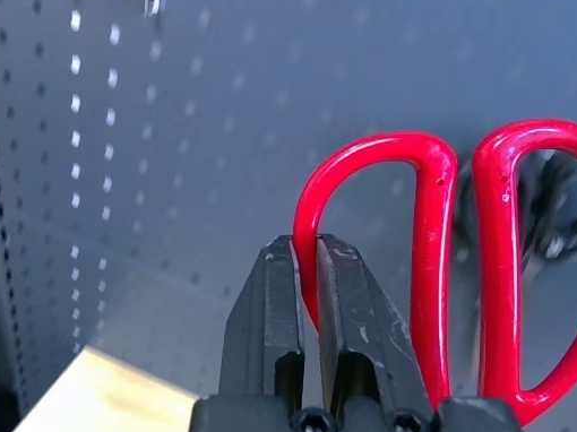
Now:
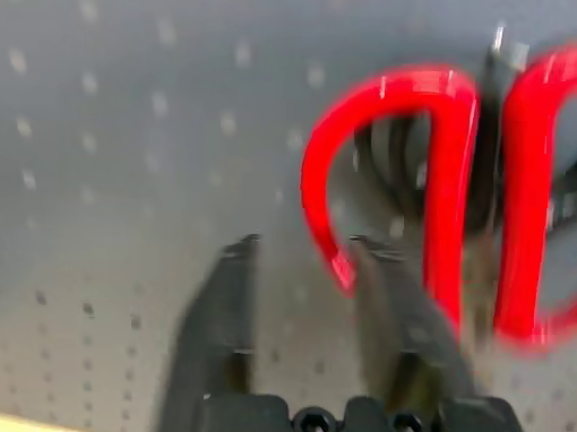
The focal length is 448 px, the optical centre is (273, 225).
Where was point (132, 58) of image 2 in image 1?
[297, 124]
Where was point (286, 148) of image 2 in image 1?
[388, 190]
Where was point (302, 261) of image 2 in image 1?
[388, 271]
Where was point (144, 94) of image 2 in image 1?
[300, 147]
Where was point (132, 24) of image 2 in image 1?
[302, 105]
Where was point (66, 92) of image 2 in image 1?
[250, 141]
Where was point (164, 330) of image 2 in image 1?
hidden
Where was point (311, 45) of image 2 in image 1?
[414, 127]
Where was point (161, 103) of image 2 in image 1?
[309, 153]
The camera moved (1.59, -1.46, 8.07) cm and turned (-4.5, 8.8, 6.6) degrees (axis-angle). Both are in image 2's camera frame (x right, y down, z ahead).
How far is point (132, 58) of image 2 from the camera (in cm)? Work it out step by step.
Match in image 1: (297, 124)
Lens distortion: small
Corrected for the turn = (297, 124) rotated by (4.5, -8.8, -6.6) degrees = (214, 87)
Shift in x = 214 - 132 = 82 px
Pixels from centre = 214 - 273 = -59 px
Depth = (focal length * move right - pixels from centre * move ahead) / shift = (448 * 1.59 - (-59) * 8.07) / 82 = (712.32 - (-476.13)) / 82 = 1188.45 / 82 = 14.5 cm
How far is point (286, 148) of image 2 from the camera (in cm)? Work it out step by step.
Match in image 1: (388, 190)
Lens distortion: small
Corrected for the turn = (388, 190) rotated by (4.5, -8.8, -6.6) degrees = (311, 147)
Shift in x = 311 - 286 = 25 px
Pixels from centre = 311 - 273 = 38 px
Depth = (focal length * move right - pixels from centre * move ahead) / shift = (448 * 1.59 - 38 * 8.07) / 25 = (712.32 - 306.66) / 25 = 405.66 / 25 = 16.2 cm
